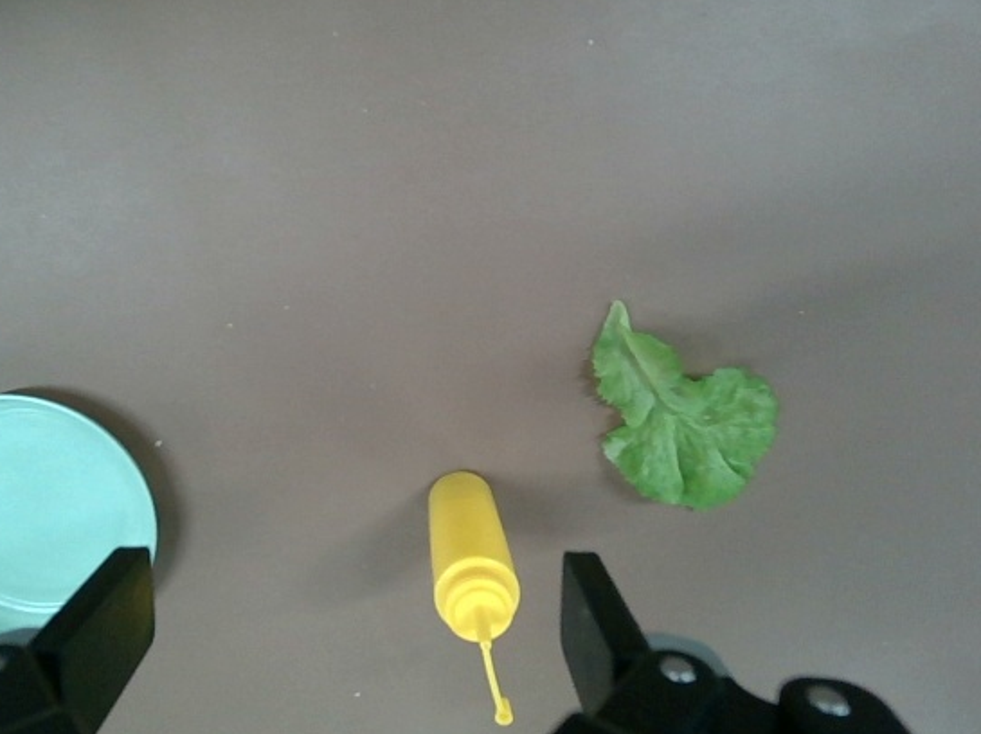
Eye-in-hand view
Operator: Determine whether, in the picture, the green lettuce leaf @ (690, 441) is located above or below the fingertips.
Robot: Above.
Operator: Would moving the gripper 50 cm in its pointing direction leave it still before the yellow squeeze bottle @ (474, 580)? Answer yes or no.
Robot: No.
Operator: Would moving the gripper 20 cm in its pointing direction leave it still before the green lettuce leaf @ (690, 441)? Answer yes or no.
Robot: Yes.
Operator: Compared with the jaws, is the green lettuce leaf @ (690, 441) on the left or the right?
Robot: right
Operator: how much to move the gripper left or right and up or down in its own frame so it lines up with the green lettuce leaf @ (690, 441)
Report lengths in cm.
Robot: right by 22 / down by 7
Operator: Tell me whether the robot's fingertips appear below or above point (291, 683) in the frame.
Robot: Above.
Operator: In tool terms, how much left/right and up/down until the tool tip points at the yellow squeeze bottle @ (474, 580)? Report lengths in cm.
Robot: right by 5 / down by 11
